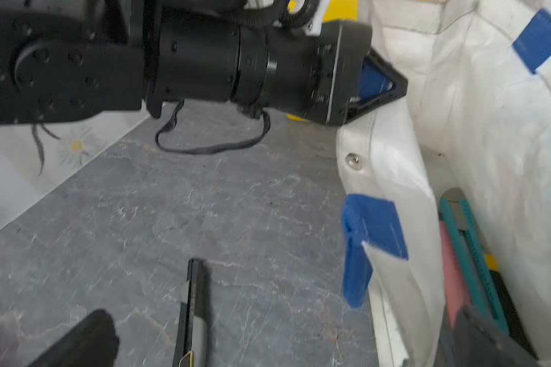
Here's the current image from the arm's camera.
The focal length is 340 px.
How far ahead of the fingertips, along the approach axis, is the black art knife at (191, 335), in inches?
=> 6.9 in.
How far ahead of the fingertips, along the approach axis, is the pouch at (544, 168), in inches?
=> 5.9 in.
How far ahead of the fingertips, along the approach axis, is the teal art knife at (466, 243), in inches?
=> 8.4 in.
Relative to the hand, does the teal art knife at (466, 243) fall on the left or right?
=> Right.
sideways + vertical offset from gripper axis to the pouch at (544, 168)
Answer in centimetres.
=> Right: 19.2 cm / down: 4.0 cm.
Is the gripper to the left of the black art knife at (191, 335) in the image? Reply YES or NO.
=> NO.
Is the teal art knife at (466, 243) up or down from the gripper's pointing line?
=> Down.
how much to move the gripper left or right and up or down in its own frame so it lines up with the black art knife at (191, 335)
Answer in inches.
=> Left: 3.7 in / down: 10.0 in.
